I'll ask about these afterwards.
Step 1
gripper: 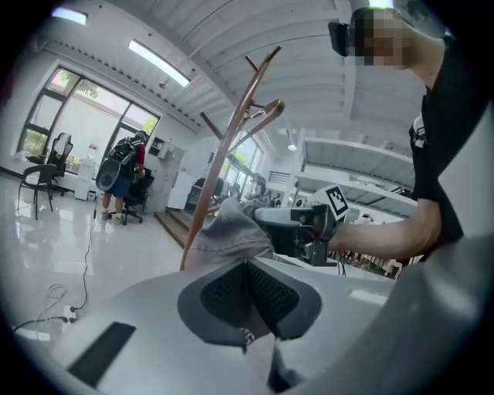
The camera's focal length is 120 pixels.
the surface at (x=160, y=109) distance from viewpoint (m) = 2.21
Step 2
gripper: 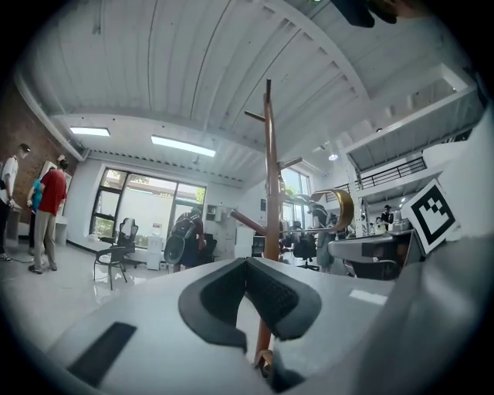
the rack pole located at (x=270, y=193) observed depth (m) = 0.29
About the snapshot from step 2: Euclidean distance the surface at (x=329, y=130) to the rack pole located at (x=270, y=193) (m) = 2.30
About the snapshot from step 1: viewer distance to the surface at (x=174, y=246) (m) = 1.65
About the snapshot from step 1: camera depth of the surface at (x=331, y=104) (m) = 1.36
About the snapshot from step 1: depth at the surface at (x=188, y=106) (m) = 2.39
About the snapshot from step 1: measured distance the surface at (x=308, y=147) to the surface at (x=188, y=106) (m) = 3.08
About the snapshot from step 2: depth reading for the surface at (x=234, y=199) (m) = 3.89
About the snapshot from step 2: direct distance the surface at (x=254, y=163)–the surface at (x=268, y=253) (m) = 3.00
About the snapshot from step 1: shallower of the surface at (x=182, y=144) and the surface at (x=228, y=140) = surface at (x=228, y=140)
